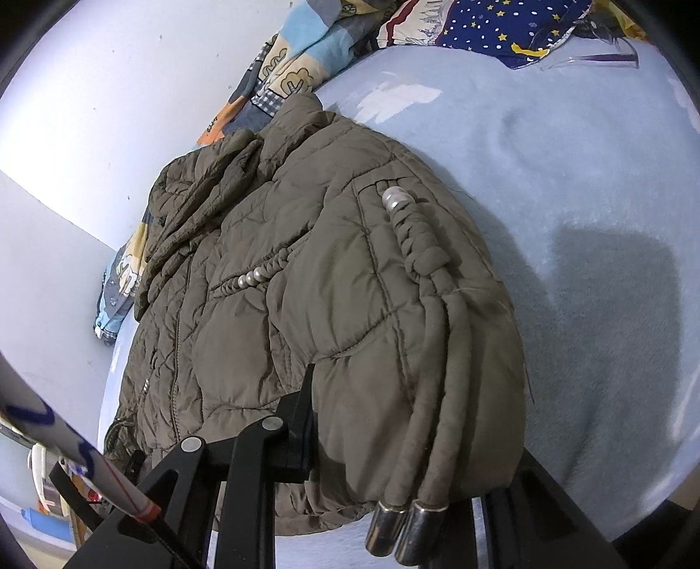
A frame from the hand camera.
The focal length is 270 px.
**I need to know which of the spot at [504, 114] and the spot at [448, 357] is farther from the camera.**
The spot at [504, 114]

**I need to know which of the spot at [208, 147] and the spot at [224, 164] is farther from the camera.**
The spot at [208, 147]

**I need to know which of the spot at [253, 172] and the spot at [246, 396] is farther from the camera.**
The spot at [253, 172]

**Find the distance between the spot at [502, 190] and the camera.**
0.128m

**How far are the spot at [504, 114] and the spot at [224, 164] from each other?**
0.333m

**what is distance between the spot at [246, 396] and the spot at [502, 190]**
0.193m

